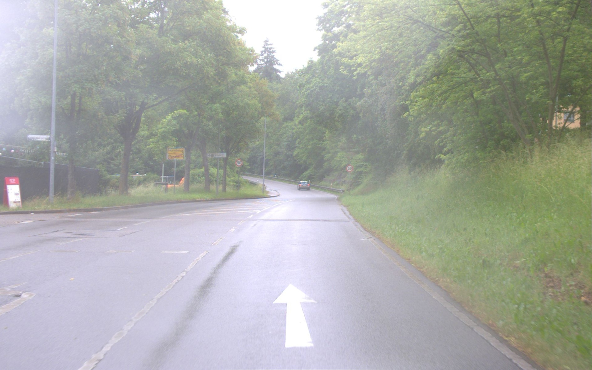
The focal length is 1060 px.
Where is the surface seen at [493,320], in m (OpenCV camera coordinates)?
(2.01, 1.39, 10.62)

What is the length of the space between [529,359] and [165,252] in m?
11.3

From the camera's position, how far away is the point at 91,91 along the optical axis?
134 ft

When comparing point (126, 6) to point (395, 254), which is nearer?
point (395, 254)

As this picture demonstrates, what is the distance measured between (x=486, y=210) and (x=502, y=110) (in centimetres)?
814

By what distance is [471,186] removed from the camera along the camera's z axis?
34.7 metres

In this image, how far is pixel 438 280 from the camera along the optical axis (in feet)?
48.5

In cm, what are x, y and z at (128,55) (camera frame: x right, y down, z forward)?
(-679, -512, 4325)

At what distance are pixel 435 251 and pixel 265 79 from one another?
5606cm

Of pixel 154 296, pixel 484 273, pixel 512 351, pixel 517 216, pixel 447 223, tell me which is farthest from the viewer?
pixel 447 223

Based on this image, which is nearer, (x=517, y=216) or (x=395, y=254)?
(x=395, y=254)

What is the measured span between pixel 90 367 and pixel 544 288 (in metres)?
7.28

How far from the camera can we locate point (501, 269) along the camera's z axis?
51.4 ft

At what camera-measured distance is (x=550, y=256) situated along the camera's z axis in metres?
16.9

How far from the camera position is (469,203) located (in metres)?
30.8

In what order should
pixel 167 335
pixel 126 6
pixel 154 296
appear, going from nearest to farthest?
pixel 167 335 < pixel 154 296 < pixel 126 6

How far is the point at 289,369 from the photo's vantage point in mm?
8166

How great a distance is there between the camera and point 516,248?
19108 mm

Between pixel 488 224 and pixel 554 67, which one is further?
pixel 554 67

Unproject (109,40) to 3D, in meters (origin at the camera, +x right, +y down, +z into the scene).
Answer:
(-7.42, -5.64, 42.51)

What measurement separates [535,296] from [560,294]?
223 cm

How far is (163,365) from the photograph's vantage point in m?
8.13

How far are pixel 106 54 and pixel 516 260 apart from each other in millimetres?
27419
